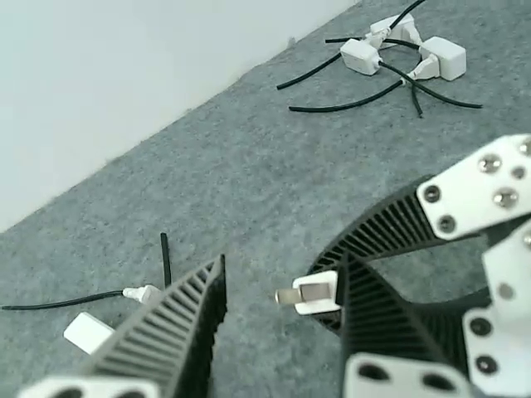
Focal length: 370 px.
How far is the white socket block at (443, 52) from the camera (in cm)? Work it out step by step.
Physical size ≈ 5.2 cm
Edges: (429, 39), (464, 73)
Size in pixels = √((464 − 429)² + (73 − 39)²) = 49 px
Distance = focal length × physical size ÷ size in pixels = 370 × 5.2 ÷ 49 = 39.3 cm
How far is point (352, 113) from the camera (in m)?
0.400
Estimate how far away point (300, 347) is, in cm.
23.9
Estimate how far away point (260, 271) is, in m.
0.289
